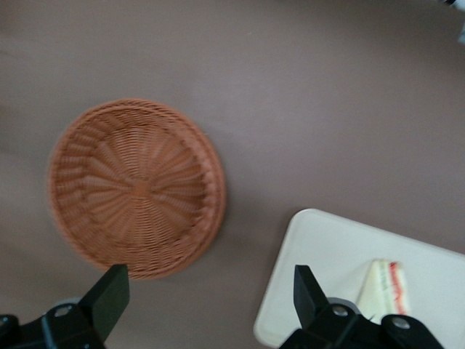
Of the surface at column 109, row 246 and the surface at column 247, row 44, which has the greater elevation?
The surface at column 109, row 246 is higher.
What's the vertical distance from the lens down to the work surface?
The camera is at 49.5 cm.
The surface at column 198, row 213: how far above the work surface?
Its height is 1.8 cm.
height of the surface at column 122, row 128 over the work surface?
It's 1.7 cm up.
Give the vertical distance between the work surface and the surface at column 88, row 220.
Its height is 1.9 cm.
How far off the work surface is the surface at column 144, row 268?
Its height is 4.4 cm.
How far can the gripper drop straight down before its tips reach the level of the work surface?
I'd estimate 33.8 cm.
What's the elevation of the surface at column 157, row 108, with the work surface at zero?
Its height is 6.2 cm.
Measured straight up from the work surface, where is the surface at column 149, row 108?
Its height is 6.2 cm.
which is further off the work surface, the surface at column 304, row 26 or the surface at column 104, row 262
It's the surface at column 104, row 262.
